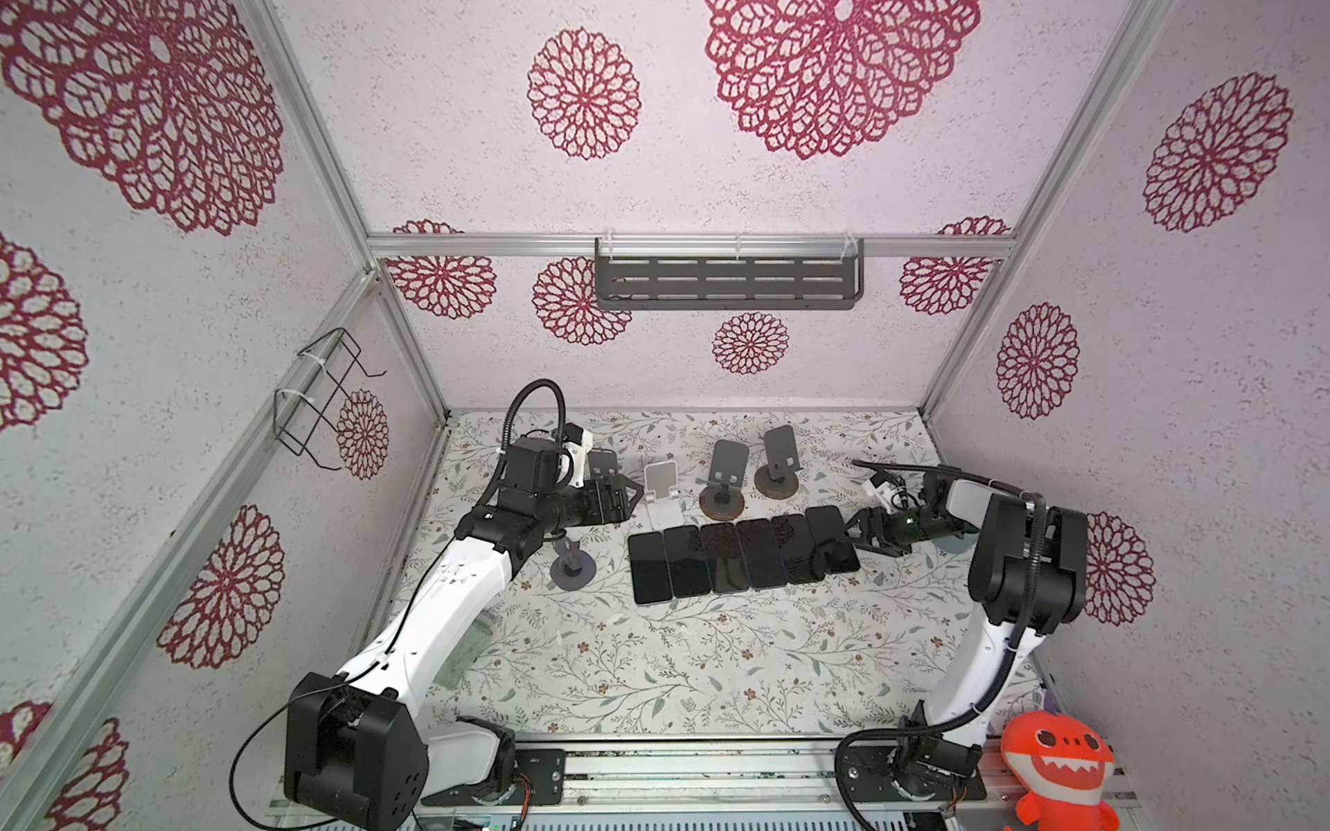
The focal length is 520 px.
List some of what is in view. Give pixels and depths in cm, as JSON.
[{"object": "black smartphone on wooden stand", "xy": [686, 554], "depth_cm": 100.0}, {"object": "back centre black smartphone", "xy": [654, 586], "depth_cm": 94.8}, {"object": "wooden base phone stand", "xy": [722, 499], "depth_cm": 106.1}]
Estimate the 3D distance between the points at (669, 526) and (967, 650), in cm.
55.6
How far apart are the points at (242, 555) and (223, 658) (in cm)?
13.0
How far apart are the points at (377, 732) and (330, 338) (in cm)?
67.5
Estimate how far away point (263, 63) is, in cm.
72.0
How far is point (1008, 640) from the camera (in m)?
0.573
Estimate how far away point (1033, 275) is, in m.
0.956
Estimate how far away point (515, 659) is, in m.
0.868
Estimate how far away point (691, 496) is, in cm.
108.2
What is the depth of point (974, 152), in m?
0.846
